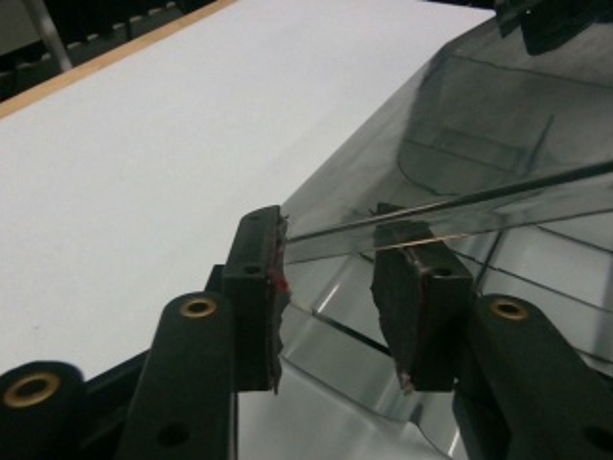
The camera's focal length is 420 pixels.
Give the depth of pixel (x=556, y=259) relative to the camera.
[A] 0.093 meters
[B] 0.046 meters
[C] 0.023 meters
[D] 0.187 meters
[D] 0.187 meters
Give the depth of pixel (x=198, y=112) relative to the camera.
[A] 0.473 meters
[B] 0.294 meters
[B] 0.294 meters
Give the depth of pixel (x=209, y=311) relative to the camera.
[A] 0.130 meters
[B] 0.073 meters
[B] 0.073 meters
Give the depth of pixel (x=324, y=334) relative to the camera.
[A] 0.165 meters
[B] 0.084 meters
[A] 0.165 meters
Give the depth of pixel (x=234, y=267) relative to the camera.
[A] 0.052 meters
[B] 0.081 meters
[B] 0.081 meters
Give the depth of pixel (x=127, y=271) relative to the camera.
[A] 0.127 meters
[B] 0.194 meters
[B] 0.194 meters
